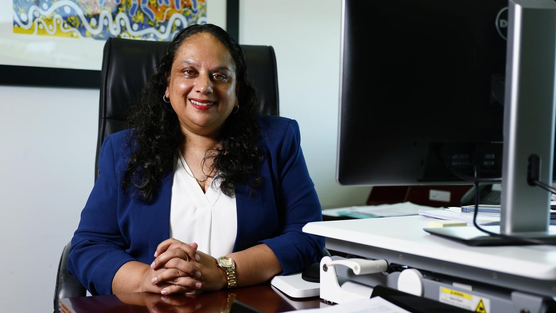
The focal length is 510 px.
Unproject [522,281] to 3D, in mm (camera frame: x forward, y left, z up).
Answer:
(601, -288, -147)

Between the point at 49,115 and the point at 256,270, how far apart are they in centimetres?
124

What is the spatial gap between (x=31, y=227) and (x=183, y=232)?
3.15ft

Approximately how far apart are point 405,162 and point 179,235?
0.70 m

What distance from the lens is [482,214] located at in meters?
1.03

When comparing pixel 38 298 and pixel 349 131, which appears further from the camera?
pixel 38 298

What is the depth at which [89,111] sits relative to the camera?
2.02m

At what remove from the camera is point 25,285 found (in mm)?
1937

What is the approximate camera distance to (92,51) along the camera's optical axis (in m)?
2.00

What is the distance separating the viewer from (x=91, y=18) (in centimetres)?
198

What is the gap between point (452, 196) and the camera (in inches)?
87.7

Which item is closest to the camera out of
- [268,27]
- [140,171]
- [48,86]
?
[140,171]

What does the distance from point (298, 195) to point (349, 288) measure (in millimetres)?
551

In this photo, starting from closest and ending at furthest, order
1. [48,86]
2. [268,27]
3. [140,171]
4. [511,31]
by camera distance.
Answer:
[511,31] < [140,171] < [48,86] < [268,27]

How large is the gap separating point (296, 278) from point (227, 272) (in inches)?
6.2

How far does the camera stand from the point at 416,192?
92.7 inches

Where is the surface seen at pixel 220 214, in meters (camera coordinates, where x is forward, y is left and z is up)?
(1.31, 0.15, -0.15)

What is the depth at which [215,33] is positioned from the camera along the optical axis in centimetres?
140

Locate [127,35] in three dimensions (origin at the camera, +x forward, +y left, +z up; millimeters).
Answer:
(2043, 601, 484)

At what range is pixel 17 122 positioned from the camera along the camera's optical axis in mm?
1897

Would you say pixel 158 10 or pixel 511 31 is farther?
pixel 158 10

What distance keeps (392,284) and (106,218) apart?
2.63 feet

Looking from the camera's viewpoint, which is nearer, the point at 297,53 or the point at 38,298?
the point at 38,298
